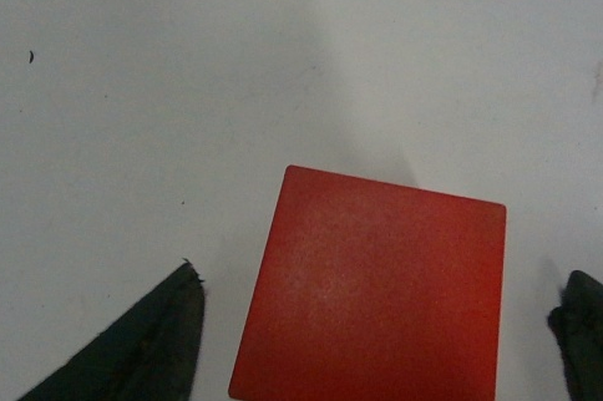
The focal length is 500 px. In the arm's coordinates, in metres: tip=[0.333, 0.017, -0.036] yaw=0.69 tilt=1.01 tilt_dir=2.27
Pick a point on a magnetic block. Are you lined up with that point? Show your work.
Magnetic block: pixel (375, 305)
Spot straight below the gripper: (380, 286)
Offset right in the picture: about -0.003 m
Offset up in the picture: about -0.008 m
Picture right, in the arm's axes = (cos(yaw), sin(yaw)) = (cos(0.69), sin(0.69)) = (0.771, 0.637)
Picture up, in the arm's axes = (-sin(yaw), cos(yaw)) = (-0.637, 0.771)
Move = offset right * picture right + offset up * picture up = -0.003 * (0.771, 0.637) + (-0.008) * (-0.637, 0.771) = (0.003, -0.008) m
Target = tip + move = (0.333, 0.017) + (0.003, -0.008) = (0.336, 0.009) m
Distance to move = sqrt(0.003^2 + (-0.008)^2) = 0.009 m
Lined up (within 0.02 m)? 0.009 < 0.02, so yes
